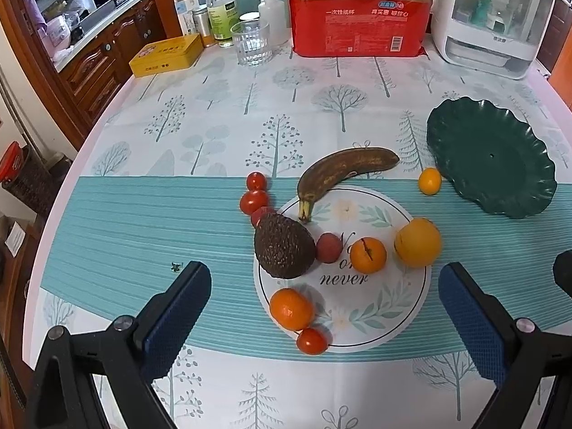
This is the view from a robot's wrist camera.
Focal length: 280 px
Please determine how far apart the dark avocado near [283, 247] and the brown banana near [346, 170] are.
13.6 cm
Please determine how far apart the kumquat near [428, 180] and the red lychee near [329, 247] are.
15.4 cm
Please determine how far apart the red cup package near [359, 7] and the yellow tin near [167, 54] are.
44.4 cm
Please determine how far apart the white cabinet appliance near [491, 11] and the tangerine near [367, 255] are.
56.0 cm
I'm wondering whether the tangerine near [367, 255] is less wide than 6 cm.
yep
Distance of the white cabinet appliance near [491, 11] from the lens?
42.1 cm
